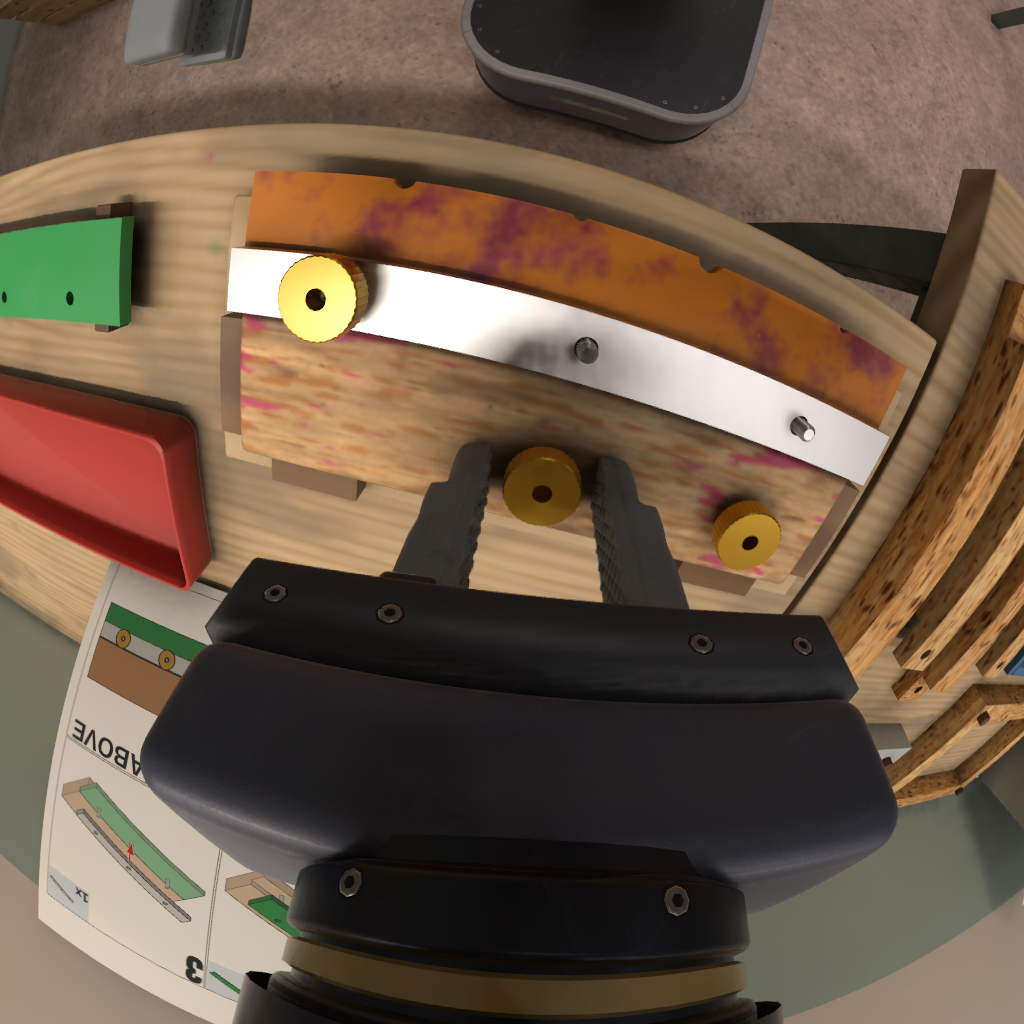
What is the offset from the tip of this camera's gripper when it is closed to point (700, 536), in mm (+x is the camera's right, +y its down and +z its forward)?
(63, 22, 11)

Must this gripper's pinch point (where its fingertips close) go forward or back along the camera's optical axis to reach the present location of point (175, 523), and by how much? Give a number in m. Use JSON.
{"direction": "forward", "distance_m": 0.036}

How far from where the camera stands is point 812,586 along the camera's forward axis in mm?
227

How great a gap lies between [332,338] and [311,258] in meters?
0.024

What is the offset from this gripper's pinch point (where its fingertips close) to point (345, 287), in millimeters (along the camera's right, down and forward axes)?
(-56, -48, -51)

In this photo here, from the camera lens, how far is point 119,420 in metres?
0.176

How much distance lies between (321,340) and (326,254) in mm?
25

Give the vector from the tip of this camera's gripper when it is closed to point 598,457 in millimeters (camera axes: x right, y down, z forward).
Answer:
(19, -6, -3)

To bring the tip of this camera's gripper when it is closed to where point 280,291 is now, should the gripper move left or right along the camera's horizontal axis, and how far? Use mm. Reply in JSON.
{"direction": "left", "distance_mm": 76}

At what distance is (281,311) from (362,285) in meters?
0.025

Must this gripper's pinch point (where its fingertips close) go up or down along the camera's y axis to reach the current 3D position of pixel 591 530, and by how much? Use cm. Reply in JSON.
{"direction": "down", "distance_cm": 2.0}

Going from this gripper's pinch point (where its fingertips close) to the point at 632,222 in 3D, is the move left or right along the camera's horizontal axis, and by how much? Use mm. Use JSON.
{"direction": "right", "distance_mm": 33}

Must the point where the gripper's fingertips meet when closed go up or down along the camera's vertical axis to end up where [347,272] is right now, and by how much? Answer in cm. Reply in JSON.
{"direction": "up", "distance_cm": 5.2}

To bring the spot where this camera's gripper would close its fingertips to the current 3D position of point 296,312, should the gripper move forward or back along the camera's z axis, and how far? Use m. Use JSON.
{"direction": "back", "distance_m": 0.047}

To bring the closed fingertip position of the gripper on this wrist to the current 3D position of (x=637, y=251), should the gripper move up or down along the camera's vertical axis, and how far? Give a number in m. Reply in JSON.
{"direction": "up", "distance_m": 0.065}

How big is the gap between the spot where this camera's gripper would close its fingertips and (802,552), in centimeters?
11.8

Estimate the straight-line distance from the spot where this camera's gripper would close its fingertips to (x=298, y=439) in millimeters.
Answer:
92

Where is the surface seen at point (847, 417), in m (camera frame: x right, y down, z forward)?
(0.117, -0.033, 0.134)

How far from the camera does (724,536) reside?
156mm

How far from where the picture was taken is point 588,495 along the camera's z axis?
0.552 ft
